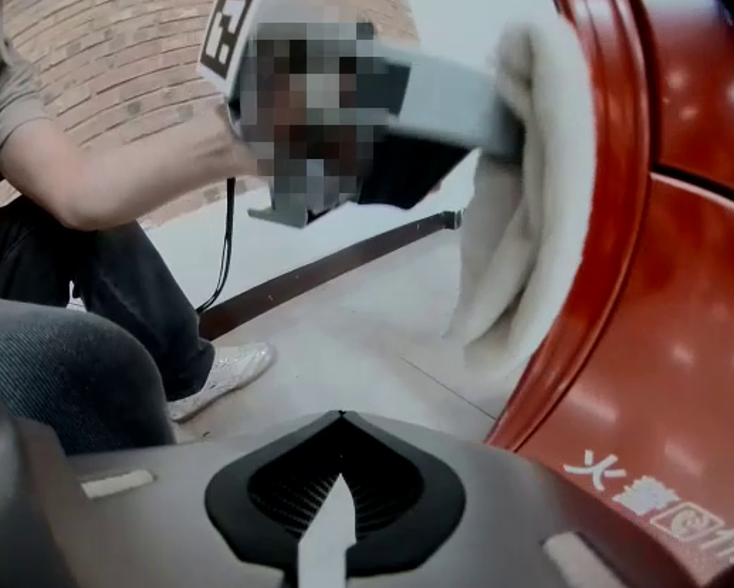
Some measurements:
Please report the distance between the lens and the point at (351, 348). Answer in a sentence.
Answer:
That's 17.1in.
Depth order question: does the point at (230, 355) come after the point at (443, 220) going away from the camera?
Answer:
No.
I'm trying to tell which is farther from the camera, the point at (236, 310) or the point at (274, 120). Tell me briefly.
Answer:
the point at (236, 310)
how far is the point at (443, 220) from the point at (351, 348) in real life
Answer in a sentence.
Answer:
I'd say 35.4in.
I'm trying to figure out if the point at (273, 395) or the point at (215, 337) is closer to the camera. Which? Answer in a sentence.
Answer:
The point at (273, 395) is closer.
